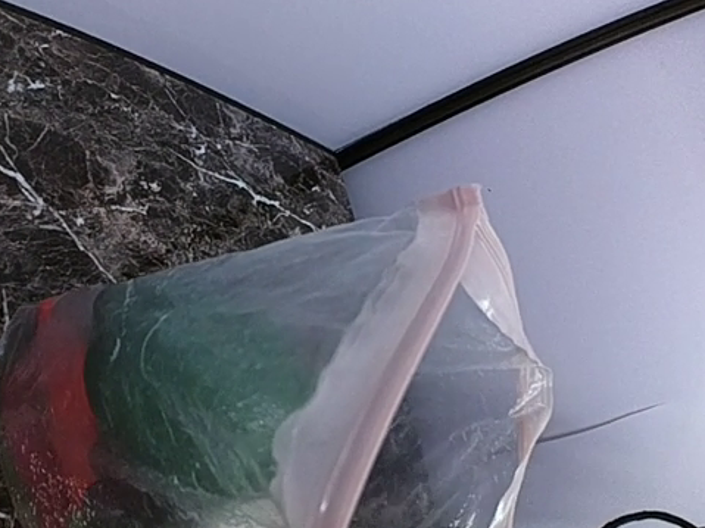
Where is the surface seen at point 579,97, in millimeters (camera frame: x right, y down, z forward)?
(396, -292, 793)

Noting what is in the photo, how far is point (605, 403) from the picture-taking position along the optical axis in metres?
0.72

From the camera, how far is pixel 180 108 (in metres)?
0.56

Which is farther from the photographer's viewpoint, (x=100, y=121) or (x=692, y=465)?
(x=692, y=465)

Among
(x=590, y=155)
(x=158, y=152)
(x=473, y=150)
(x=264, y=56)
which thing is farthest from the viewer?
(x=473, y=150)

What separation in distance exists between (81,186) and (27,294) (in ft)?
0.40

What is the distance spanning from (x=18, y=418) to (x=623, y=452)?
0.81m

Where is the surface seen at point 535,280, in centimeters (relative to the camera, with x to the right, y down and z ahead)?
(30.3, 2.4, 80.3)

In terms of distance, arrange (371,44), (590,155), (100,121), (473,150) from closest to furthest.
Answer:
(100,121), (371,44), (590,155), (473,150)

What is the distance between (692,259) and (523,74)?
42.3 cm

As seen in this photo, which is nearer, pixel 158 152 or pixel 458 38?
pixel 158 152

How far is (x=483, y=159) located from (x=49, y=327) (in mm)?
762

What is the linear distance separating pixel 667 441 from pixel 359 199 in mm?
703

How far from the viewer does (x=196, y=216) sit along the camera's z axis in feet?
1.70

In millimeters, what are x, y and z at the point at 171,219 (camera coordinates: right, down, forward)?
(-180, -46, 482)

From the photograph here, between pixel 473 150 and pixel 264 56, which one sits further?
pixel 473 150

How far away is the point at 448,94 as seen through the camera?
2.860 feet

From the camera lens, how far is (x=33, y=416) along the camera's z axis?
0.24 metres

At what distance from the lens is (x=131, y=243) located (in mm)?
425

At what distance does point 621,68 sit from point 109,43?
31.30 inches

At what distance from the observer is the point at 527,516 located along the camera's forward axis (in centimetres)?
75.2

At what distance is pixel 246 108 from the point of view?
0.72m

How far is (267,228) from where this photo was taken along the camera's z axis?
24.78 inches
